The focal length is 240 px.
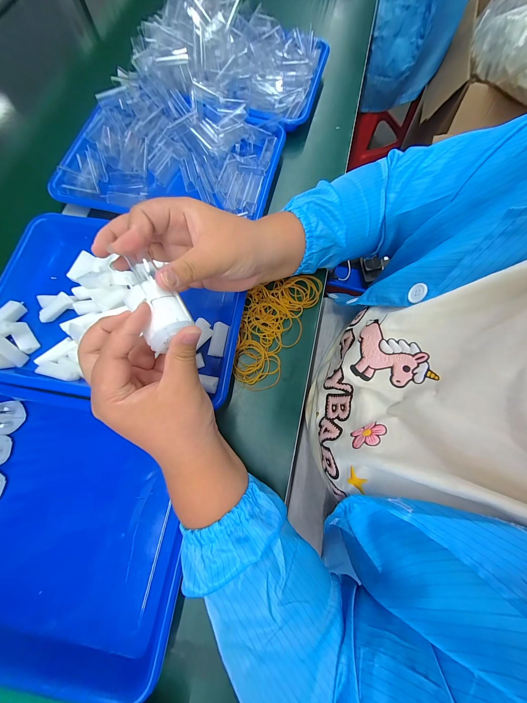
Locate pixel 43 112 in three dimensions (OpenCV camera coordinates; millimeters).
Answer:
(-1021, -1111, 1096)

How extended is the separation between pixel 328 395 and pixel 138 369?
0.230m

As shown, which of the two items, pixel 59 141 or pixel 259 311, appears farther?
pixel 59 141

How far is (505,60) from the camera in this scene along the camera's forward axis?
0.719 m

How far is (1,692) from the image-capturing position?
0.206 m

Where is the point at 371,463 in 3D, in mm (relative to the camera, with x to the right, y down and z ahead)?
(94, 97, 204)

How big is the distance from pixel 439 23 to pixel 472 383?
4.689 ft

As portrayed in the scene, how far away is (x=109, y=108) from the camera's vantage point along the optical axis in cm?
39.6

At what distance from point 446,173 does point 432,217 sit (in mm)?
40

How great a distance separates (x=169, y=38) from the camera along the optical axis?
36.8 centimetres

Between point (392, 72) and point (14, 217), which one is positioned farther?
point (14, 217)

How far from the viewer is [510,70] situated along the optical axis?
0.700 m

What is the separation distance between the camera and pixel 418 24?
2.697 feet

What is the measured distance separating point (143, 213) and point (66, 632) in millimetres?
418

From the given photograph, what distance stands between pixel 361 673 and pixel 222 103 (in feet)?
2.293

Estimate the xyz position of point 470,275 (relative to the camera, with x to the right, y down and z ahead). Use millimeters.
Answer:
(162, -59, 185)

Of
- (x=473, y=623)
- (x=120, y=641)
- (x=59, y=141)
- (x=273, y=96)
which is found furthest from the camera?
(x=59, y=141)

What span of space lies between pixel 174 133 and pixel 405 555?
0.620 metres

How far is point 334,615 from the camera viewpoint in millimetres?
202

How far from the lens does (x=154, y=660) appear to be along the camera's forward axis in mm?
220

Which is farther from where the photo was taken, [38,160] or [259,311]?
[38,160]

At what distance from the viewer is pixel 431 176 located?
253mm

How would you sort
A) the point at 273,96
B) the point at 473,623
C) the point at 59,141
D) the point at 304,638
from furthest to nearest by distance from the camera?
1. the point at 59,141
2. the point at 273,96
3. the point at 304,638
4. the point at 473,623
